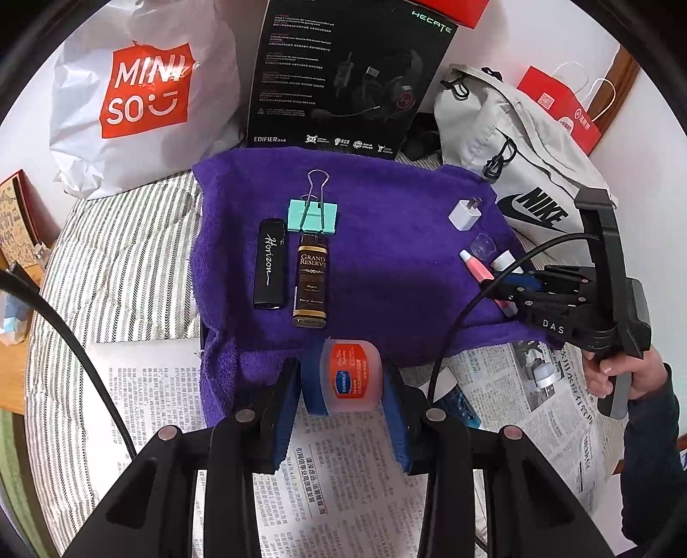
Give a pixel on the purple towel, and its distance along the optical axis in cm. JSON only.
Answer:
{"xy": [387, 258], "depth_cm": 23.1}

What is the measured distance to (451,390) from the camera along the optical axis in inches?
5.91

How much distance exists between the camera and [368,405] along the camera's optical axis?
0.109m

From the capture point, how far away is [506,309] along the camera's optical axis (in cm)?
23.4

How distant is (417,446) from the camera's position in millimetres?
67

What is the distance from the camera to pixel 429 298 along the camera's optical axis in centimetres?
22.1

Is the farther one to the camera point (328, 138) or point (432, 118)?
point (432, 118)

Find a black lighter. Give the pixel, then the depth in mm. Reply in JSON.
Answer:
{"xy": [269, 268], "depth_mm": 182}

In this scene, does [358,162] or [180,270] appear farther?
[358,162]

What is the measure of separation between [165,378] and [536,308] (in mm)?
275

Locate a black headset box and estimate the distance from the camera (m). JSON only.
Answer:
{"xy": [348, 73], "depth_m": 0.213}

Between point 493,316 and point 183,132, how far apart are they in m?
0.351

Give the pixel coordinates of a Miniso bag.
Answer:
[142,90]

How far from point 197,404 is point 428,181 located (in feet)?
1.057

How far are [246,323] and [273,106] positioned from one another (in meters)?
0.243

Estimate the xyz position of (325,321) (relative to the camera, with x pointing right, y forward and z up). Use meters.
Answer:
(-0.009, 0.177, -0.016)

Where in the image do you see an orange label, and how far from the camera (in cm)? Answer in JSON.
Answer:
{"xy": [352, 378], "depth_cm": 10.6}

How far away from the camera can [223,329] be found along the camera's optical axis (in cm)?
12.8

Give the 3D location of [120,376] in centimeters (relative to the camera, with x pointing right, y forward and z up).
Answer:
(-14.7, 12.5, -5.2)

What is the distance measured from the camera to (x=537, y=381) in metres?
0.207

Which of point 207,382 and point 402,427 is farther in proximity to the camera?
point 207,382

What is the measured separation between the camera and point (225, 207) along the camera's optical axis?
0.184m

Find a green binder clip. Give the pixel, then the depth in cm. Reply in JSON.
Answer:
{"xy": [312, 217], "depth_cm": 21.7}
